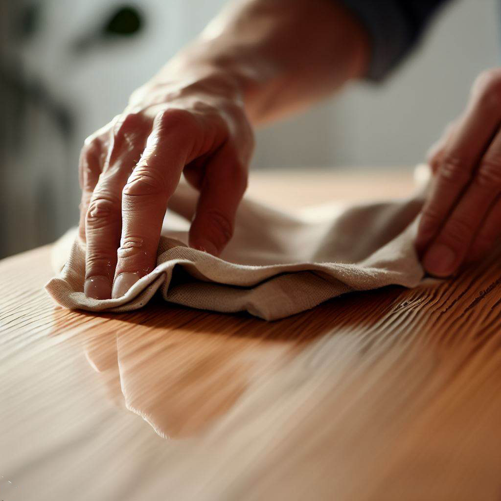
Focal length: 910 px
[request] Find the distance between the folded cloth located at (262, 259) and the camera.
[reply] 50.7cm
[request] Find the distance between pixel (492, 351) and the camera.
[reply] 38.3cm
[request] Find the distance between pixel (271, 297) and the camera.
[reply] 42.2cm
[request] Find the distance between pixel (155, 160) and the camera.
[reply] 46.1cm
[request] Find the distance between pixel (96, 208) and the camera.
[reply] 46.7cm
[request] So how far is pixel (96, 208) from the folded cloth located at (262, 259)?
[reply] 9.8cm
